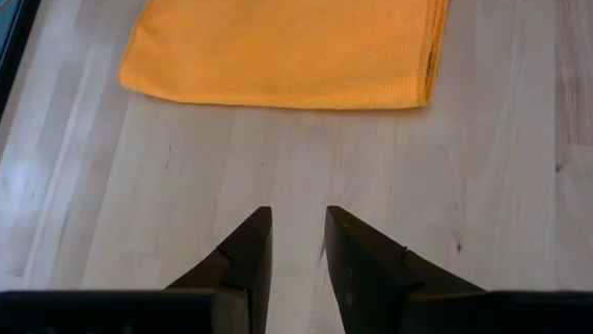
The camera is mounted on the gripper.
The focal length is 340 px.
How far is the yellow towel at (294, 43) from where the fingertips are? I need it in centimeters. Reply in plain English.

The fingertips are 23.0 cm from the yellow towel.

